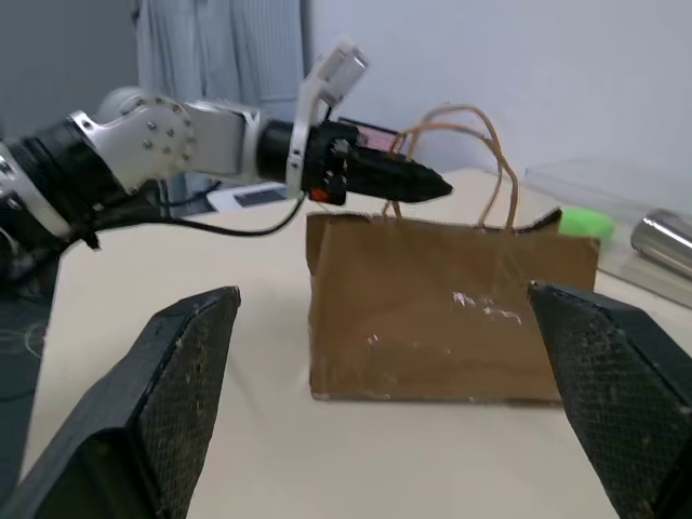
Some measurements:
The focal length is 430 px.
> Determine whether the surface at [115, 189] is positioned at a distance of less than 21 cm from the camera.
No
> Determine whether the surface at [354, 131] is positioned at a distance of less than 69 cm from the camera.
Yes
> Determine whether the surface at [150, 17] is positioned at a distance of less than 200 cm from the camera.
Yes
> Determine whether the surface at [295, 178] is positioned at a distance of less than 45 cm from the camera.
Yes
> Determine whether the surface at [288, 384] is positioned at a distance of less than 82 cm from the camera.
Yes
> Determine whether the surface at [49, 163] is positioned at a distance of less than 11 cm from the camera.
No
